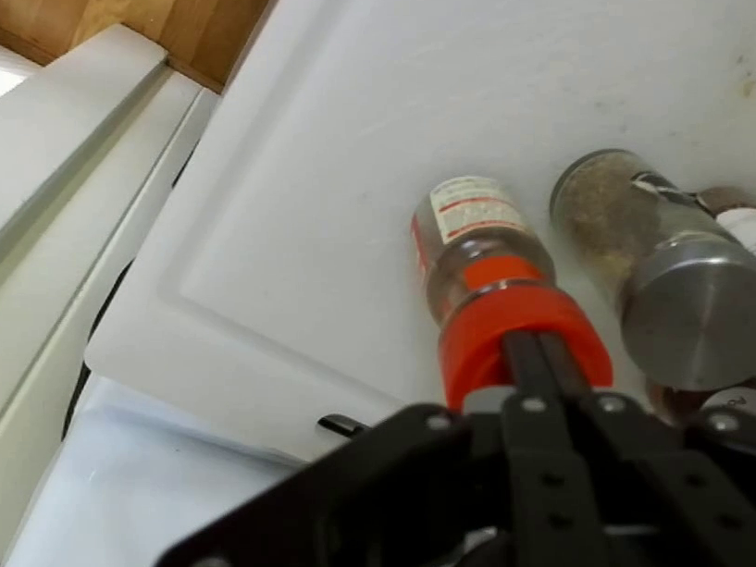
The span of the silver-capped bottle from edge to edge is 39 millimetres.
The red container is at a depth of 214 millimetres.
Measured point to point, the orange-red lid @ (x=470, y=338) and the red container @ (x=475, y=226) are 56 millimetres apart.
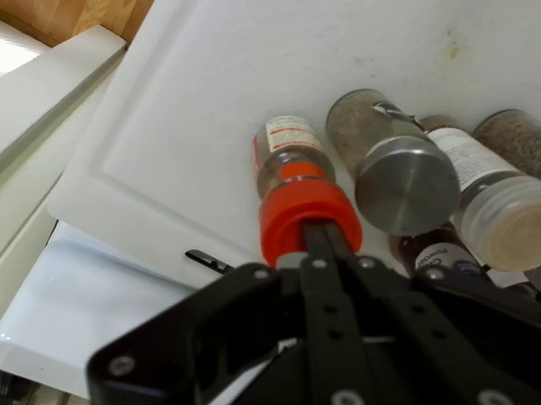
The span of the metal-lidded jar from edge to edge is 37 millimetres.
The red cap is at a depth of 168 millimetres.
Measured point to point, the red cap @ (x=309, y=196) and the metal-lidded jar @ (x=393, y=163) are 41 millimetres apart.
